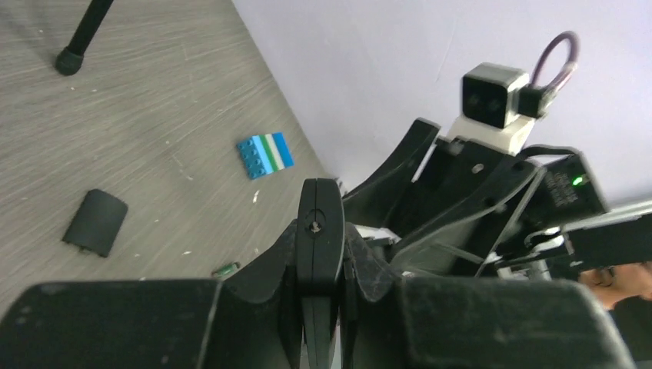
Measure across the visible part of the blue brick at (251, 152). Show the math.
Real size ≈ 6.0 cm
Opposite edges: (246, 140), (262, 175)
Apparent size = √((262 − 246)² + (175 − 140)²) = 38 px
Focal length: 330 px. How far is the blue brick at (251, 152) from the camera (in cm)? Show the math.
Depth = focal length × real size ÷ apparent size = 330 × 6.0 ÷ 38 = 52.1 cm
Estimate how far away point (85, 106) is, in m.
0.329
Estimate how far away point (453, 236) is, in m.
0.221
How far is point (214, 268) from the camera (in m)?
0.408
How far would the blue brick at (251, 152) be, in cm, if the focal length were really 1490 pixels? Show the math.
Depth = focal length × real size ÷ apparent size = 1490 × 6.0 ÷ 38 = 235.3 cm
